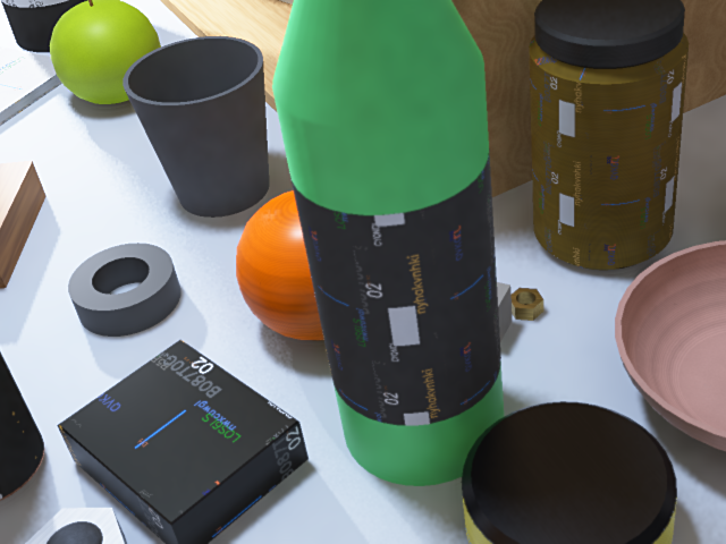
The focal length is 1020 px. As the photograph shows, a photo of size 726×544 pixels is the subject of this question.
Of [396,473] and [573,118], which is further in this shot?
[573,118]

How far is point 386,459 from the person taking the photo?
447 mm

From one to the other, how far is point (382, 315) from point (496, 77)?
226 millimetres

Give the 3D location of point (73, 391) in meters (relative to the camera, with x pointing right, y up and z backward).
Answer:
(-0.149, -0.061, -0.529)

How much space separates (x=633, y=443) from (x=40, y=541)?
0.817ft

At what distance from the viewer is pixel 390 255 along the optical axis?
1.214 ft

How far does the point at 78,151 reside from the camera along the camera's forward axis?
0.72 m

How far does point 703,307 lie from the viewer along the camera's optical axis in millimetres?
500

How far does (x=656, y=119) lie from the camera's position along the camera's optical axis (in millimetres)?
487

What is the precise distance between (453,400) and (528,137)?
0.758 feet

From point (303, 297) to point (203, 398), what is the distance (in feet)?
0.22

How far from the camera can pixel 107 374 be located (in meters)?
0.54

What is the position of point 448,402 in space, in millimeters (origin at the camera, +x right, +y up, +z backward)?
(36, -54, -422)

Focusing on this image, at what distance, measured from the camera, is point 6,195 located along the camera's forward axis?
0.63 m

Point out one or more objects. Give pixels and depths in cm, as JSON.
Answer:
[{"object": "box", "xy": [185, 444], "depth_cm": 45.4}, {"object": "cup", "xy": [208, 130], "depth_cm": 58.4}]

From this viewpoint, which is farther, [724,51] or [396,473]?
[724,51]

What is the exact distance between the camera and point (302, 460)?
469mm
